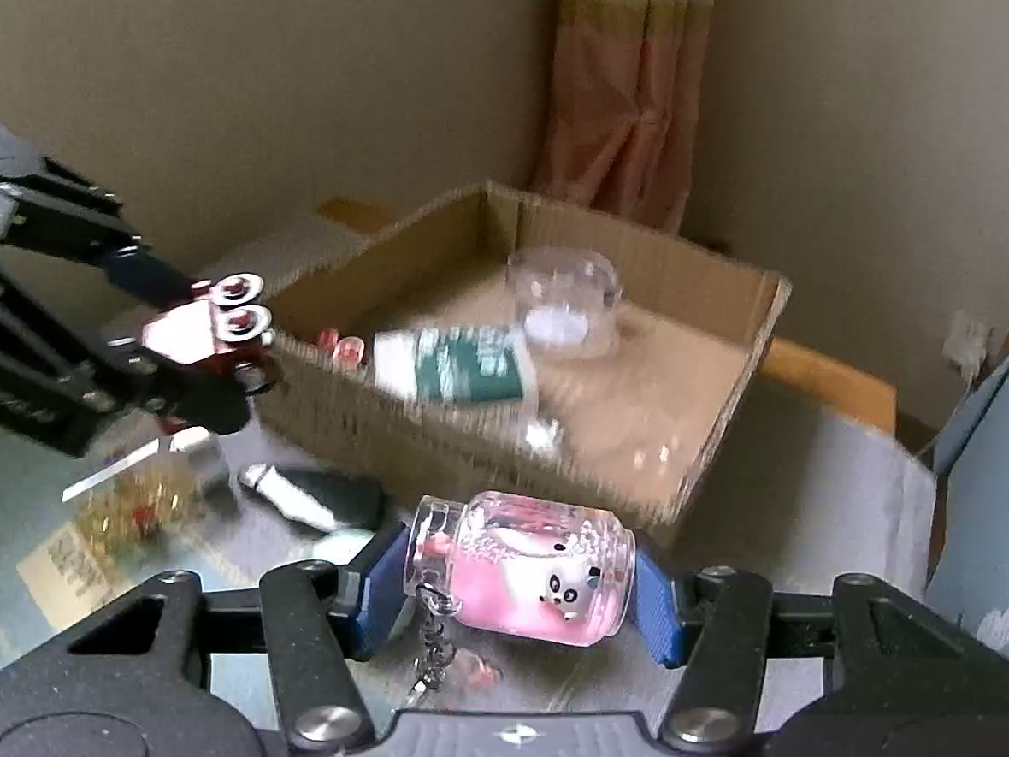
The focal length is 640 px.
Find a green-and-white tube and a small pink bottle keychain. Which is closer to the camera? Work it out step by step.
Green-and-white tube: pixel (463, 366), depth ≈ 33.2 cm
Small pink bottle keychain: pixel (530, 570), depth ≈ 12.5 cm
Depths: 12.5 < 33.2
Closer to the camera: small pink bottle keychain
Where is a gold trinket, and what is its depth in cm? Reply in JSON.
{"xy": [129, 503], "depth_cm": 27.5}
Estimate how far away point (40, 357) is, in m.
0.125
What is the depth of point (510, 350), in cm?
34.4
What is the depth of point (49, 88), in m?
0.341
